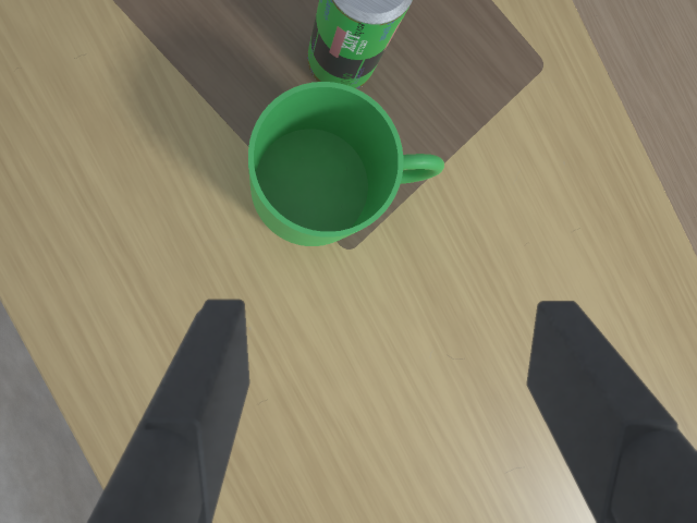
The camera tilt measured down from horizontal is 81 degrees.
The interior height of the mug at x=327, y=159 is 3.9 inches.
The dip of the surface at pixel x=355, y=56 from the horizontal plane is 90 degrees.
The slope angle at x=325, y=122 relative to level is 90 degrees.
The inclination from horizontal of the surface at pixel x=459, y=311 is 0 degrees.
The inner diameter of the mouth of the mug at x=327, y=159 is 3.5 inches.
